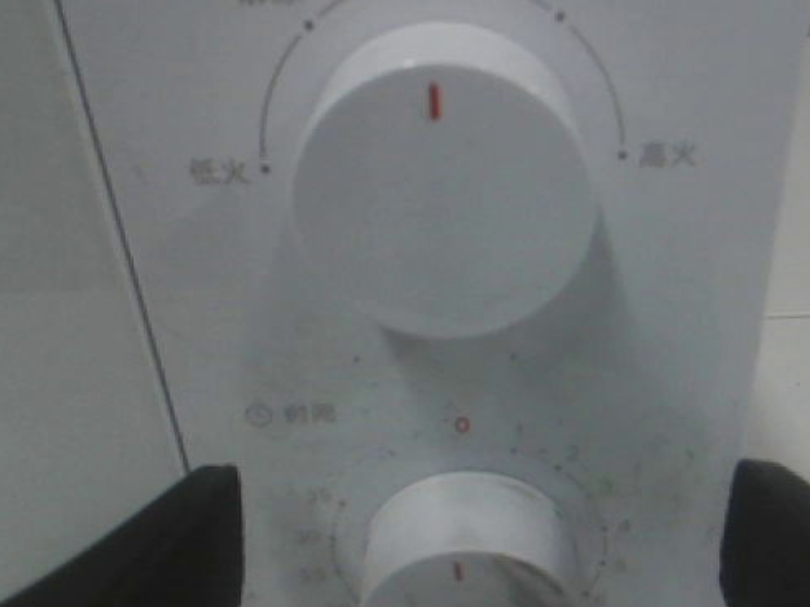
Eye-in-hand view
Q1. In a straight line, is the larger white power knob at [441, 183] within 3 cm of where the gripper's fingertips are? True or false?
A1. false

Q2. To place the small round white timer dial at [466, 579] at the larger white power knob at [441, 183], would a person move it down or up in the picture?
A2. up

